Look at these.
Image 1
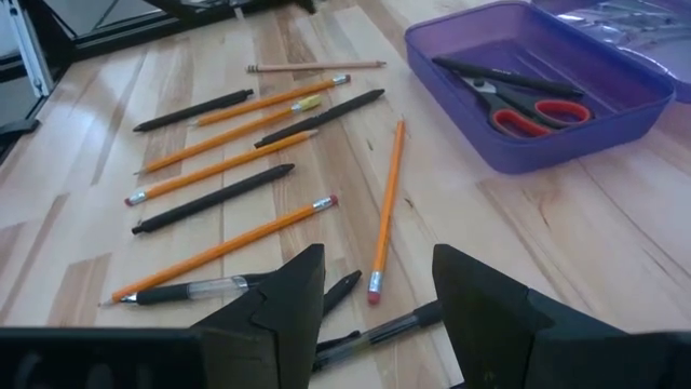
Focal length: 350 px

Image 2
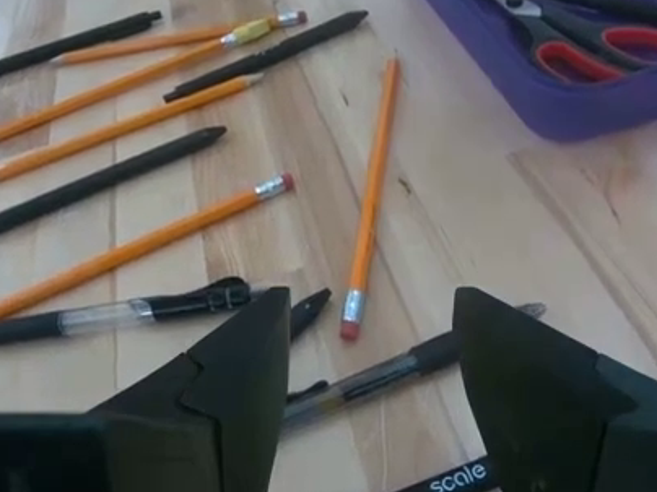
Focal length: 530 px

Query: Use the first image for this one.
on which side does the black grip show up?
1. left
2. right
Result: 1
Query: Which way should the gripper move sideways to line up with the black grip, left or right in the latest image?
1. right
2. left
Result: 2
